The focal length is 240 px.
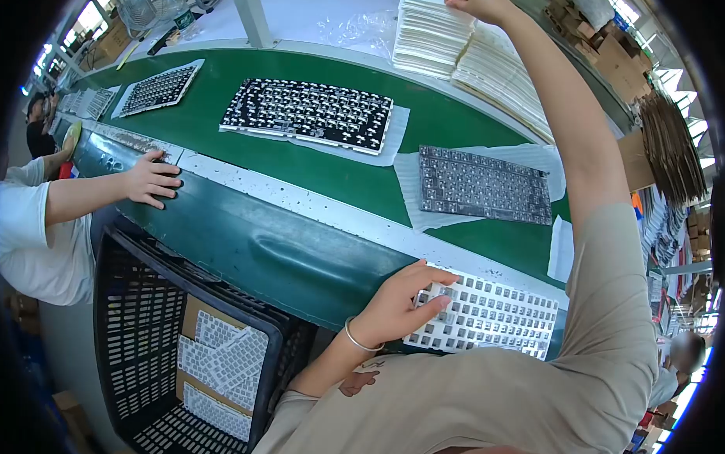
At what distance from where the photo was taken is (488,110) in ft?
1.35

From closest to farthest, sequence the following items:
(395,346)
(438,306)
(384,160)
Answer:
1. (438,306)
2. (395,346)
3. (384,160)

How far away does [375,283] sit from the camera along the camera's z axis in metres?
0.36

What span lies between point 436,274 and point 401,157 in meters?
0.20

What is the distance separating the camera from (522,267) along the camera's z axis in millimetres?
364

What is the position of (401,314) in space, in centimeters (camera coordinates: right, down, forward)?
(4.7, 10.5, 27.2)

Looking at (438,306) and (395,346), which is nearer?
(438,306)

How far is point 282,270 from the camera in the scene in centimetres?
35.2

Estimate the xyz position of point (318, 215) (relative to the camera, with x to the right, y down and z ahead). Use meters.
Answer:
(-0.068, -0.018, 0.364)

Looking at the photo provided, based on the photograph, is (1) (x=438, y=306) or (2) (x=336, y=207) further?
(2) (x=336, y=207)

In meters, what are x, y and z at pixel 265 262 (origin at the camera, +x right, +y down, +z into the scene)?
(-0.152, 0.055, 0.352)

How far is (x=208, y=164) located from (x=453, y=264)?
1.532ft

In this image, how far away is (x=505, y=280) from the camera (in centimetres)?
35.6

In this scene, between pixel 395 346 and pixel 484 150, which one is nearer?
pixel 395 346

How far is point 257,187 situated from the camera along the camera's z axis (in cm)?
36.6

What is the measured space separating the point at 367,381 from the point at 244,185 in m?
0.35

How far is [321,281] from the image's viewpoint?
13.92 inches

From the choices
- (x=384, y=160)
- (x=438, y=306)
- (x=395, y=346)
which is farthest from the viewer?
(x=384, y=160)

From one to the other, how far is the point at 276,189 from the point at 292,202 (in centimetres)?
3.6

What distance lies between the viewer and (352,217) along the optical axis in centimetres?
36.5

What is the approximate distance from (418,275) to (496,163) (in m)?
0.29

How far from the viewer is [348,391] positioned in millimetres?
234

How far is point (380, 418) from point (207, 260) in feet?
1.16
